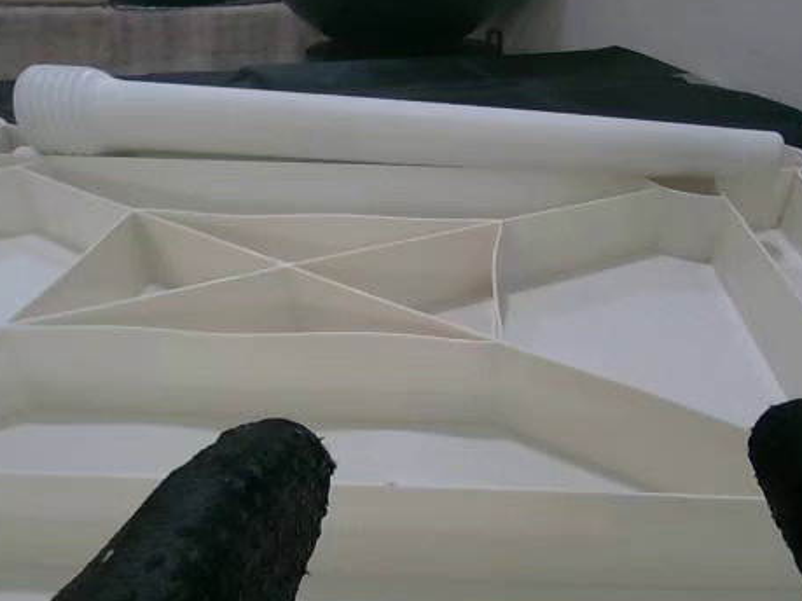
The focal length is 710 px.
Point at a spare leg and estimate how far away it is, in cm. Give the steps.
Position in the image: (406, 131)
Edges: (14, 108), (784, 143)
Apparent size = √((784 − 14)² + (143 − 108)²) = 771 px
Real size ≈ 39.5 cm
Distance from the camera = focal length × real size / apparent size = 710 × 39.5 / 771 = 36.4 cm
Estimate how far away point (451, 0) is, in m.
0.874
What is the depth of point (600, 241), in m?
0.339
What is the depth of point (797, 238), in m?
0.364
